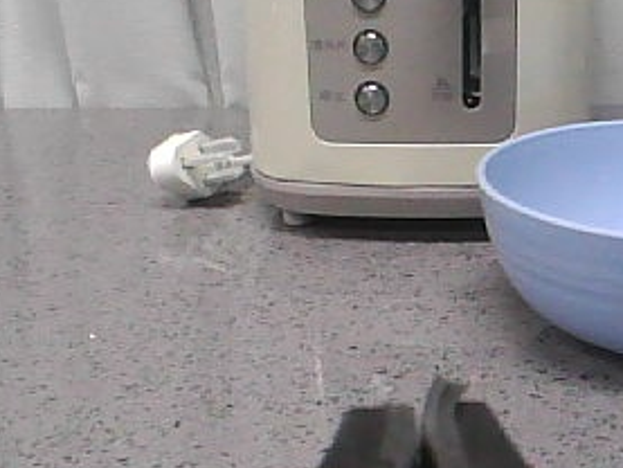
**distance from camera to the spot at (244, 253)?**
That's 45.6 cm.

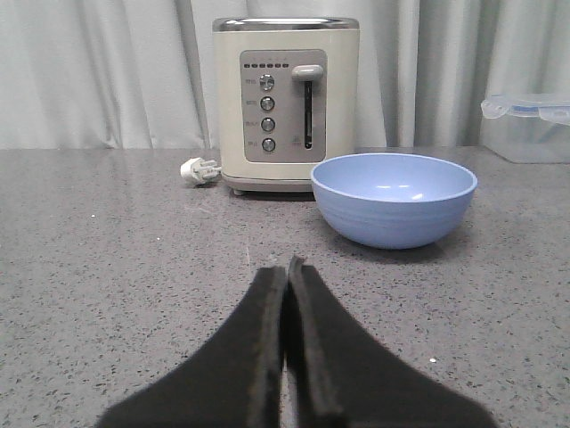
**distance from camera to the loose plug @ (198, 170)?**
That's 49.7 cm.

